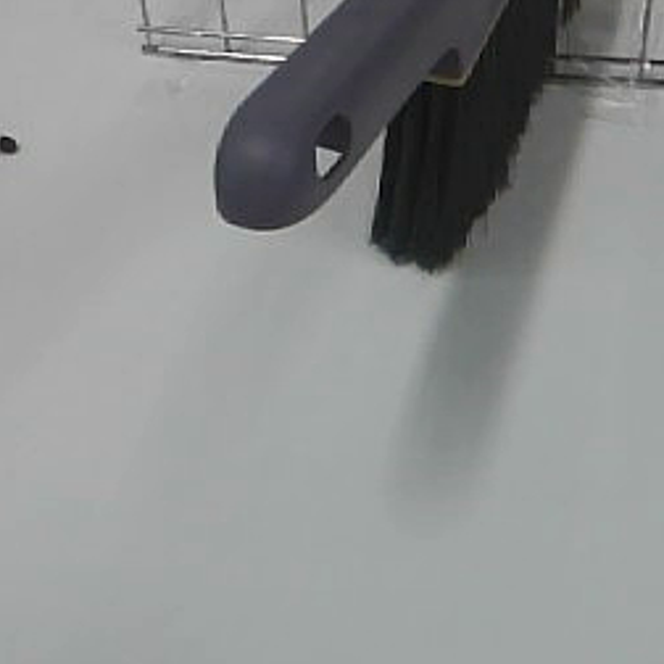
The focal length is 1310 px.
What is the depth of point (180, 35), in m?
0.606
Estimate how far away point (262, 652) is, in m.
0.399
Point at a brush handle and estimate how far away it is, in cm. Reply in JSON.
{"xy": [412, 22], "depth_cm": 36.6}
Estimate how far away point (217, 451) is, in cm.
44.9
